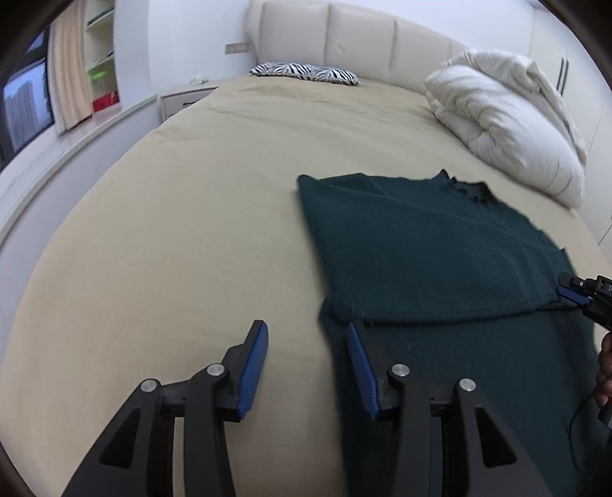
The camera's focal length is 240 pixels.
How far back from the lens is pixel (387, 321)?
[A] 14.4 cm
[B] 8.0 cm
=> A
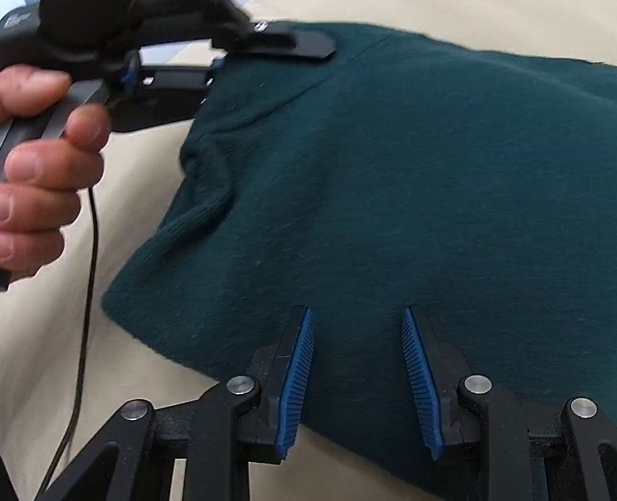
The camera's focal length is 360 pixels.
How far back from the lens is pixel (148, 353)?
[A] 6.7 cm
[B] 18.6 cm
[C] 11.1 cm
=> B
